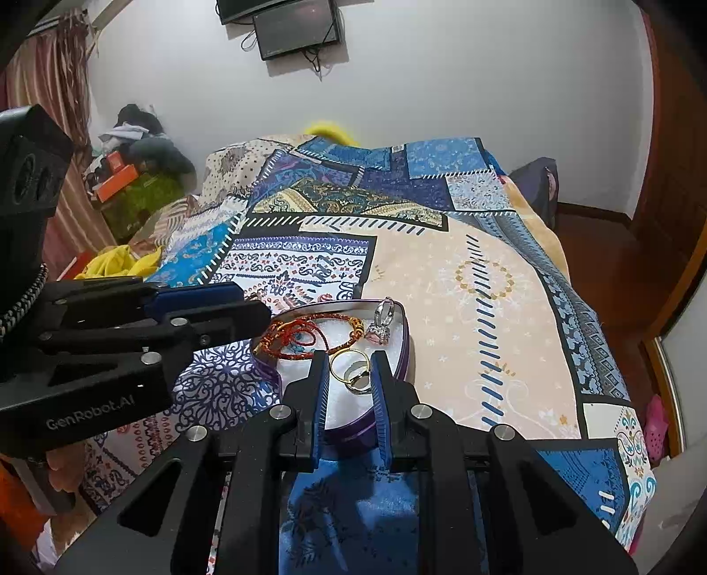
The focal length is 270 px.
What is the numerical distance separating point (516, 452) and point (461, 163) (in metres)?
0.646

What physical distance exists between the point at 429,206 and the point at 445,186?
0.093 m

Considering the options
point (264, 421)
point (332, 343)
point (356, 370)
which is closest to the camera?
point (264, 421)

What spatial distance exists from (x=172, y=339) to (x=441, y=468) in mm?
95

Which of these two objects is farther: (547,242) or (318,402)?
(547,242)

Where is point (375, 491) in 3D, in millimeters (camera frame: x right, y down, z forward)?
(16, 100, 110)

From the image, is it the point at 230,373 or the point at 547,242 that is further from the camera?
the point at 547,242

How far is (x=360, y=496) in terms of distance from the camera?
0.358ft

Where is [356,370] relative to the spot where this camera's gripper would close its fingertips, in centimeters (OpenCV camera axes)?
(0.6, 0.9, 2.5)

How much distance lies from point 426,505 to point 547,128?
168.1cm

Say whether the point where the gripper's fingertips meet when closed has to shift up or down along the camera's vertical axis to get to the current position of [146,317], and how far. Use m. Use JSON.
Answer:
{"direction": "up", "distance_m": 0.023}

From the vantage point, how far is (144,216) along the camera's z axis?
1.241m

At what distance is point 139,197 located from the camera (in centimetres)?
120.3

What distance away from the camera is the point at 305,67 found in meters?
1.009

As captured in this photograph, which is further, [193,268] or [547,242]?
[547,242]

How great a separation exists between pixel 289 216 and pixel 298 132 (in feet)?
4.109

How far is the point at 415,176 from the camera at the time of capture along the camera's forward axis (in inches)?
22.85

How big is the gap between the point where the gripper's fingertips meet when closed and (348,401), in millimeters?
21

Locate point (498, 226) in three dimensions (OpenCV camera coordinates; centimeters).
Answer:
(26.5, -11.3, 40.5)

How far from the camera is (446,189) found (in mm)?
527

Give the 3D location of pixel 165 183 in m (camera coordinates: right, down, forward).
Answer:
(-1.142, -0.697, 1.381)

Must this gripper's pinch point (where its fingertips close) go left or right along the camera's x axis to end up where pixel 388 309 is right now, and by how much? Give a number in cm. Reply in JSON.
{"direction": "right", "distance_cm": 2.7}

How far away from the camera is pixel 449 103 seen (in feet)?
3.385

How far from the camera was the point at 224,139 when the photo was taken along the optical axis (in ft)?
4.392

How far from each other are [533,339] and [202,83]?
1.810 metres

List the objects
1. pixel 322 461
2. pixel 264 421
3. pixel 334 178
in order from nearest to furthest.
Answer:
pixel 264 421
pixel 322 461
pixel 334 178

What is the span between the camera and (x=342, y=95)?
110.7cm
